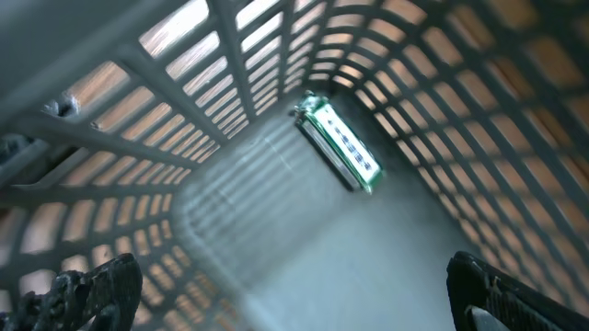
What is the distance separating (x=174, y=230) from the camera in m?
0.287

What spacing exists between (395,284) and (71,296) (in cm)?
31.9

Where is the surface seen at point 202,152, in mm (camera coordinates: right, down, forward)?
(-81, -12, 257)

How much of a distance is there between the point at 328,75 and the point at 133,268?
0.803 feet

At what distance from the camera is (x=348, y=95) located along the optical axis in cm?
30.5

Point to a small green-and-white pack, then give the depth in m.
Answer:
[340,145], 0.286 m

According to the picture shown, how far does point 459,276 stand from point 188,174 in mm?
248

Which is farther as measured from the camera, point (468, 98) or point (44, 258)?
point (468, 98)

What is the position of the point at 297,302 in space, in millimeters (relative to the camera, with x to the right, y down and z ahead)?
(1, 141, 306)

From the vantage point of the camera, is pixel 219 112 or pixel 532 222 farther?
pixel 532 222

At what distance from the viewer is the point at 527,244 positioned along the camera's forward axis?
249 millimetres

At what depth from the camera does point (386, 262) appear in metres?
0.324

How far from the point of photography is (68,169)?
0.127 metres

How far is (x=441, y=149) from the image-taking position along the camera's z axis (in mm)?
253

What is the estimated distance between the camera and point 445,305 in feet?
1.090

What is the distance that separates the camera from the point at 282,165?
0.307 metres

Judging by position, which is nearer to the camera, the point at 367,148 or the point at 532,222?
the point at 532,222

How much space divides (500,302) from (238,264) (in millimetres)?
263
